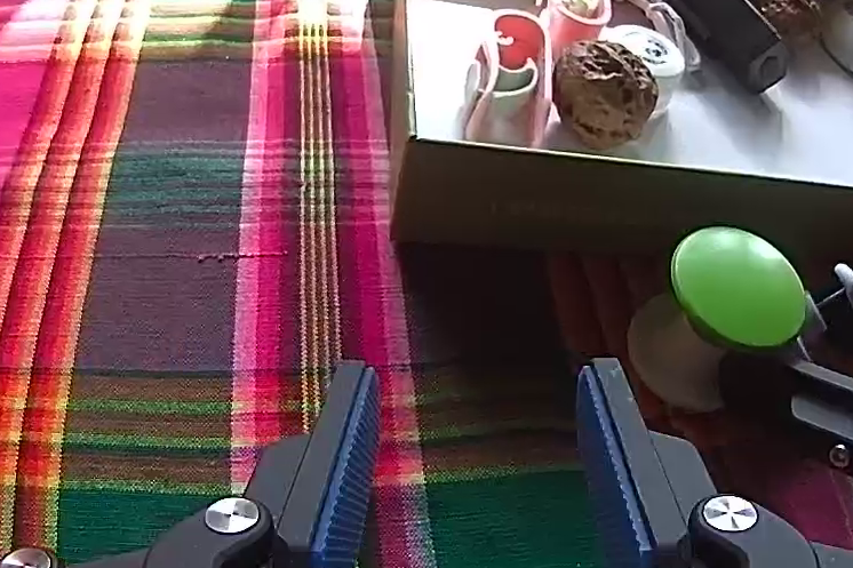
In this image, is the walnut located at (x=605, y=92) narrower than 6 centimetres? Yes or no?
yes
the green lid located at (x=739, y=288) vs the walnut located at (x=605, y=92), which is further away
the walnut
